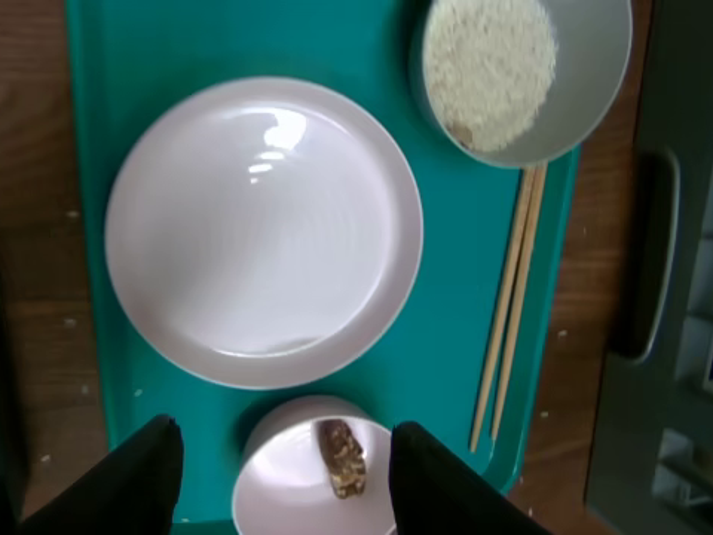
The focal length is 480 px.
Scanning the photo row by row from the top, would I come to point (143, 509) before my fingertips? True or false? False.
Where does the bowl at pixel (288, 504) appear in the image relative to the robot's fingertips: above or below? Below.
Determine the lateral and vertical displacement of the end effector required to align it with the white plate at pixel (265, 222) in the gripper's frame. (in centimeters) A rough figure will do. Left 1cm, down 3cm.
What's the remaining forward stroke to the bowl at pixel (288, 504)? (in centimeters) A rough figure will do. Approximately 16cm.
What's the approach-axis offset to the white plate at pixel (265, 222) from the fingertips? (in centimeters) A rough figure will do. Approximately 21cm.
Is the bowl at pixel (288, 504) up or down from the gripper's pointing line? Down.
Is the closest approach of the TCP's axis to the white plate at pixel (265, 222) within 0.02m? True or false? false
